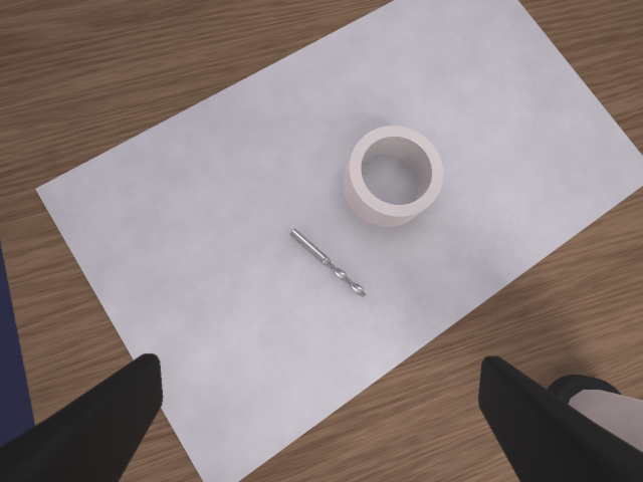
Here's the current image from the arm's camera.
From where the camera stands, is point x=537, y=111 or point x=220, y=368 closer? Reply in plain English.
point x=220, y=368
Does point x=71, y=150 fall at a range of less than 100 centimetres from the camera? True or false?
true
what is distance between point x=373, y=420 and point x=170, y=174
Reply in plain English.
Estimated: 34.5 centimetres.
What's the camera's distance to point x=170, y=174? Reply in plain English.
Roughly 43.4 centimetres from the viewpoint.
